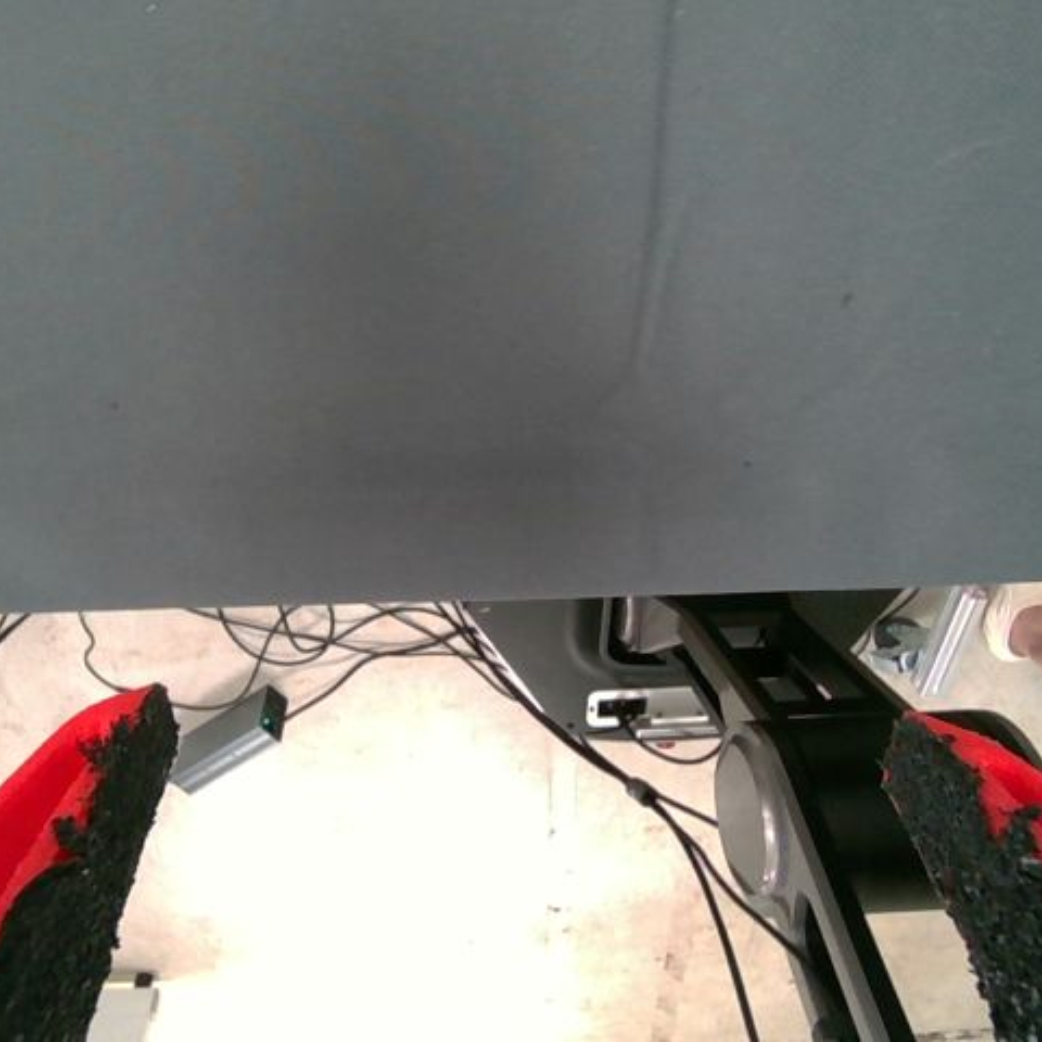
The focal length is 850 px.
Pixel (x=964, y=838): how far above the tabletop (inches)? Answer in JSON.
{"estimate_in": 5.4}

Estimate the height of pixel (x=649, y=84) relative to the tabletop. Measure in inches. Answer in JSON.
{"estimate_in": 0.0}

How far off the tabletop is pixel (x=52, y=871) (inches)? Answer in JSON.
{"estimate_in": 5.7}

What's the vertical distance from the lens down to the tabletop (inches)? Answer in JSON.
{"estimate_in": 7.5}

